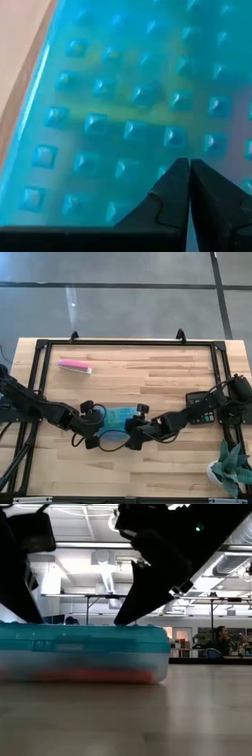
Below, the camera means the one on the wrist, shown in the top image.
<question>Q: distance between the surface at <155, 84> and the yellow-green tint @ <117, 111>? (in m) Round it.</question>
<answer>Around 0.03 m.</answer>
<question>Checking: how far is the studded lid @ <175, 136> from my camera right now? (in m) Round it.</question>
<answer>Maybe 0.16 m.</answer>
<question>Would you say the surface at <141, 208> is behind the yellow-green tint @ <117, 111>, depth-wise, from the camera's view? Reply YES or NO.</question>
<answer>NO</answer>
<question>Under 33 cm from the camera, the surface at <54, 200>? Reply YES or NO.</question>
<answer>YES</answer>
